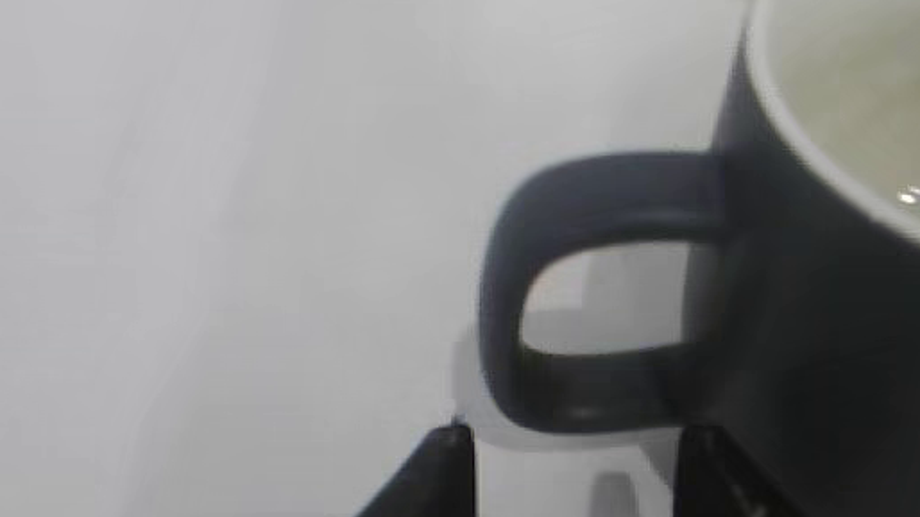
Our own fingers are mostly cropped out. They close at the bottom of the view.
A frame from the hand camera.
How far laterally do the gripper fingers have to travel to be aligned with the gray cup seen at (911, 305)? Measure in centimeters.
Around 3.2 cm right.
